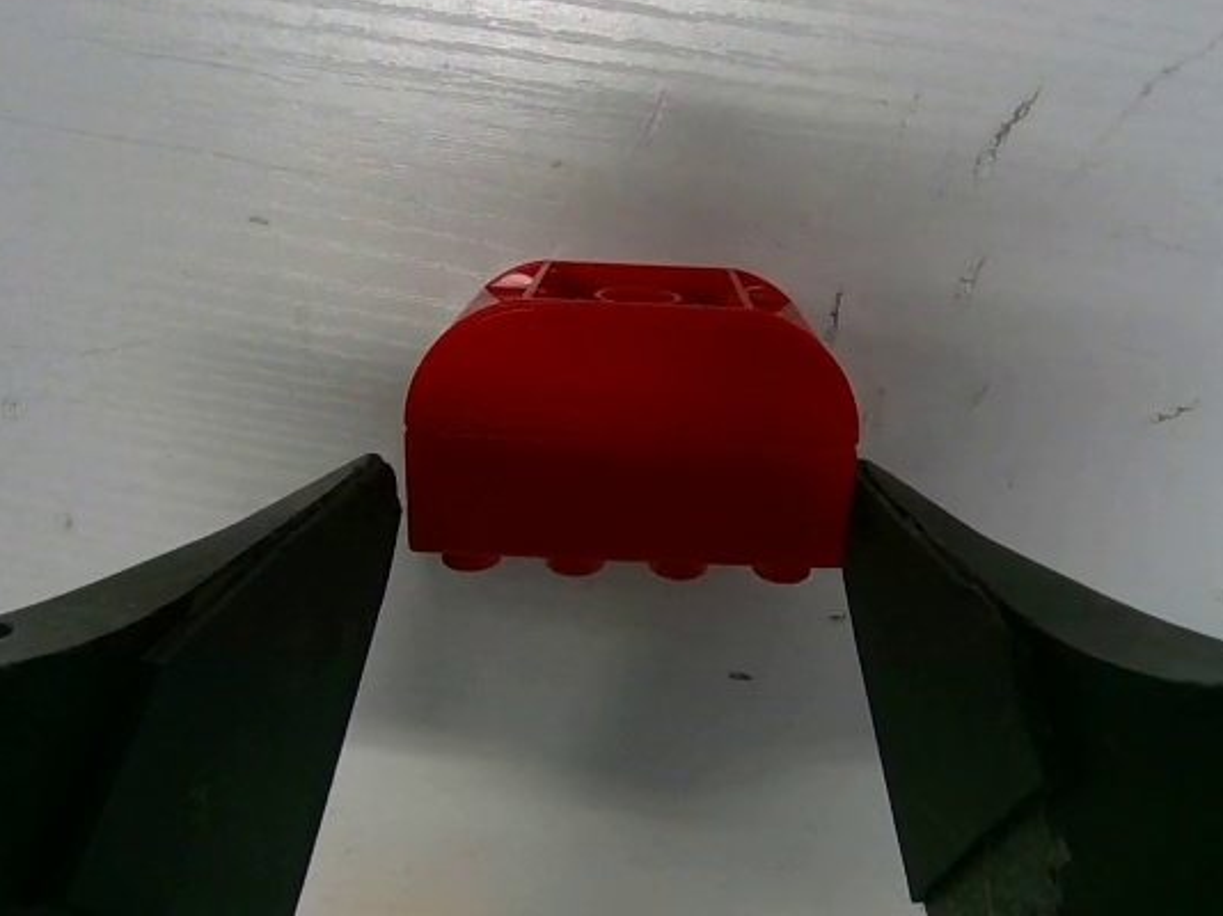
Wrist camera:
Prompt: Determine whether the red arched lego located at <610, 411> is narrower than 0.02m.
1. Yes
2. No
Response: 2

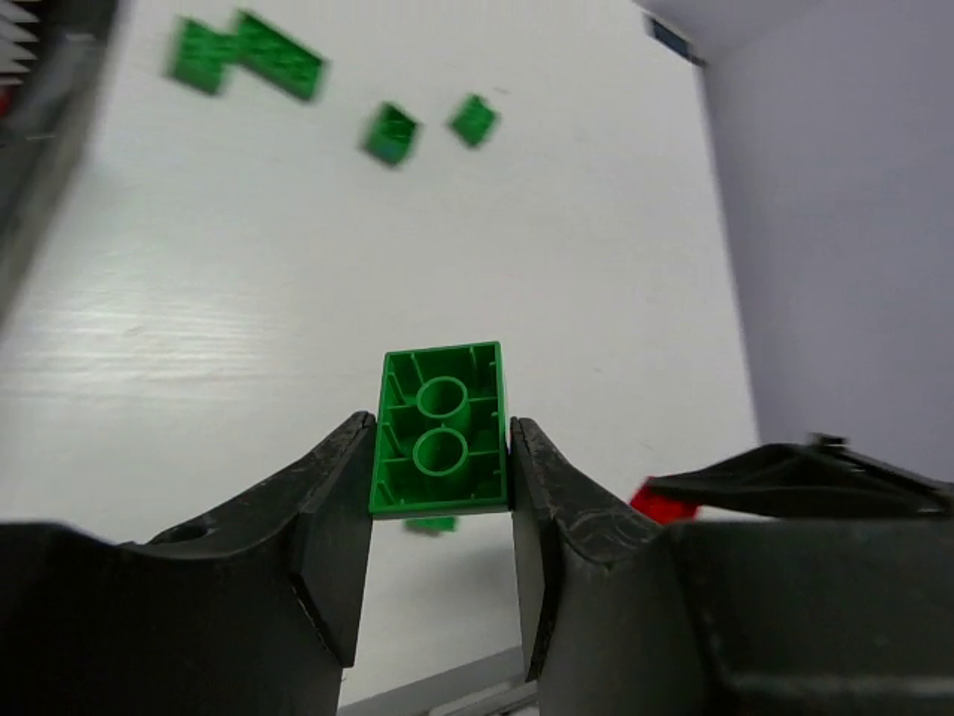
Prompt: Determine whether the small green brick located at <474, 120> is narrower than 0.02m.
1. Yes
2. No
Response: 2

